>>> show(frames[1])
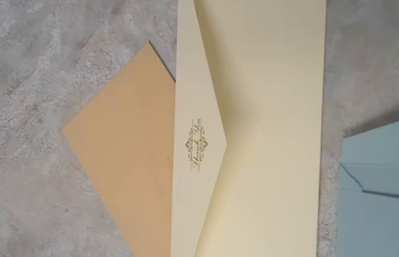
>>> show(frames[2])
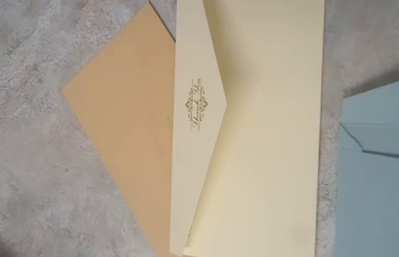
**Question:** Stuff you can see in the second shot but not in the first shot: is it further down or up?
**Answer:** down

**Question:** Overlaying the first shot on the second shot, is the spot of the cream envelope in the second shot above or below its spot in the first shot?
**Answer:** above

